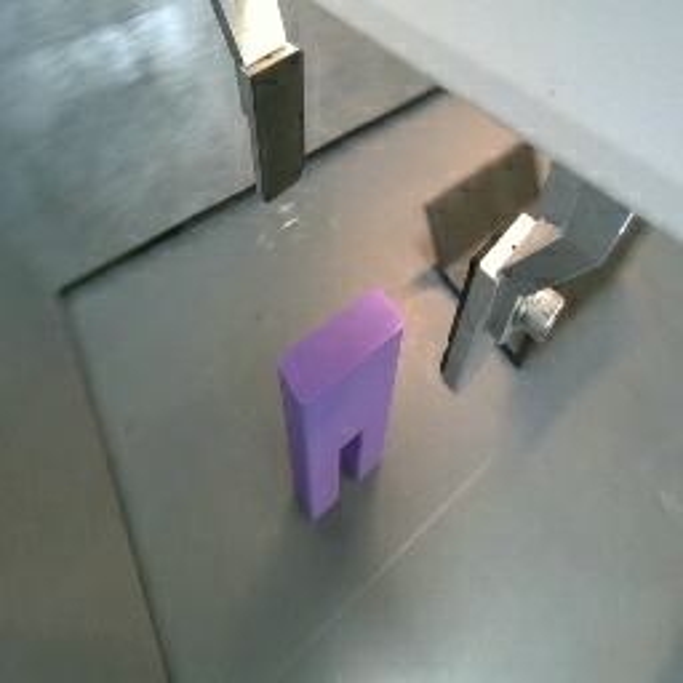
Q: Which has the lower depth value, the point at column 374, row 556 or the point at column 249, row 230? Answer in a sentence.
A: Measured from the camera, the closer of the point at column 374, row 556 and the point at column 249, row 230 is the point at column 374, row 556.
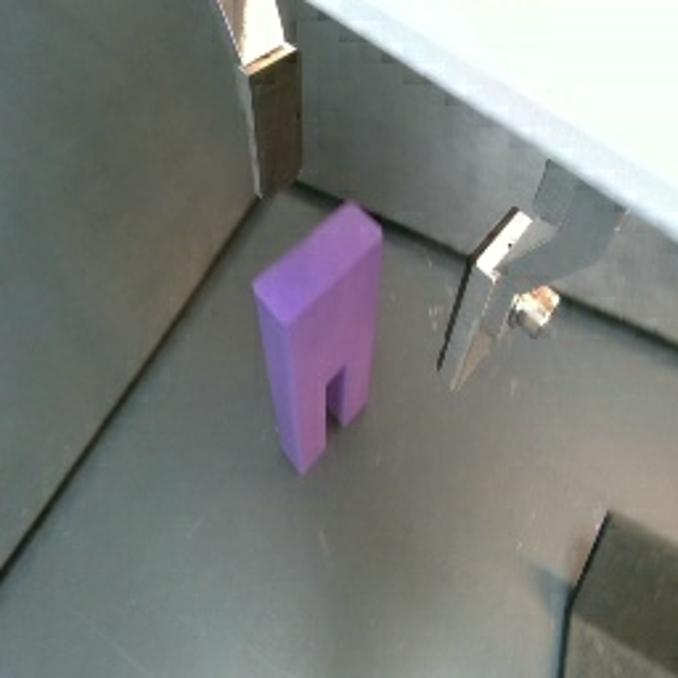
Q: Which has the lower depth value, the point at column 597, row 546 or the point at column 430, row 485? Answer in a sentence.
A: Measured from the camera, the closer of the point at column 597, row 546 and the point at column 430, row 485 is the point at column 597, row 546.
